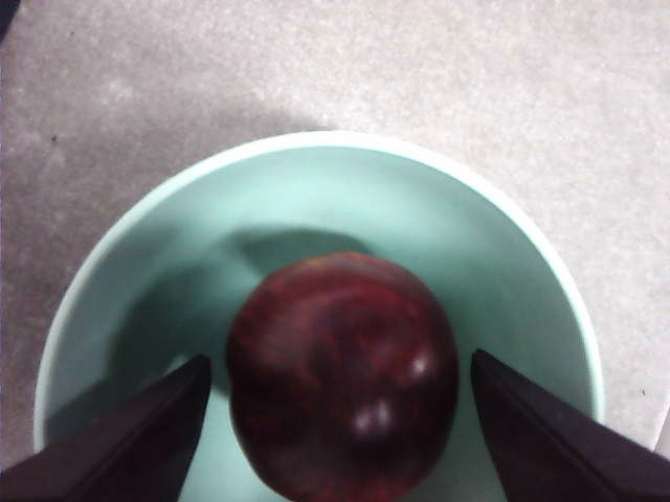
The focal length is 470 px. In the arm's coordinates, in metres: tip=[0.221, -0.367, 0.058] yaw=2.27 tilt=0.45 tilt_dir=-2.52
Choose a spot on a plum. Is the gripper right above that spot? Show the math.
Plum: at (344, 374)
Where the gripper would land: (346, 365)
Error right in the image ≈ -0.002 m
Error up in the image ≈ 0.001 m
Image right, in the arm's axes = (cos(yaw), sin(yaw)) = (cos(2.27), sin(2.27)) = (-0.644, 0.765)
Image up, in the arm's axes = (-sin(yaw), cos(yaw)) = (-0.765, -0.644)
Move = error right × image right + error up × image up = -0.002 × (-0.644, 0.765) + 0.001 × (-0.765, -0.644) = (0.001, -0.002) m
New position = tip + move = (0.221, -0.367) + (0.001, -0.002) = (0.222, -0.369) m
Length of the move = √(0.001² + (-0.002)²) = 0.002 m
Lined up (within 0.02 m)? 0.002 < 0.02, so yes
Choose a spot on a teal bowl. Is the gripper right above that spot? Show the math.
Teal bowl: at (137, 241)
Where the gripper would land: (346, 365)
Error right in the image ≈ -0.047 m
Error up in the image ≈ 0.030 m
Image right, in the arm's axes = (cos(yaw), sin(yaw)) = (cos(2.27), sin(2.27)) = (-0.644, 0.765)
Image up, in the arm's axes = (-sin(yaw), cos(yaw)) = (-0.765, -0.644)
Move = error right × image right + error up × image up = -0.047 × (-0.644, 0.765) + 0.030 × (-0.765, -0.644) = (0.007, -0.055) m
New position = tip + move = (0.221, -0.367) + (0.007, -0.055) = (0.228, -0.422) m
Length of the move = √(0.007² + (-0.055)²) = 0.055 m
Lined up (within 0.02 m)? 0.055 ≥ 0.02, so no
